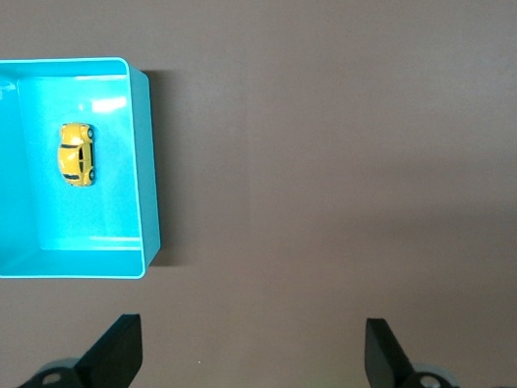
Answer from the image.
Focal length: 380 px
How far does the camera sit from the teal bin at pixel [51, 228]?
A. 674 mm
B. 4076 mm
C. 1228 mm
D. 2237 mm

A

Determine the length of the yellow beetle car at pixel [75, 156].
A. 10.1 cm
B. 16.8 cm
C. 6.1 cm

A

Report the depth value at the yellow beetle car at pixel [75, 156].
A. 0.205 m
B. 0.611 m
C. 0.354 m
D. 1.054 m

B

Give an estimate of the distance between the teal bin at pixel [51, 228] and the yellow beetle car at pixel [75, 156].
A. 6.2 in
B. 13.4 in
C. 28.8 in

A

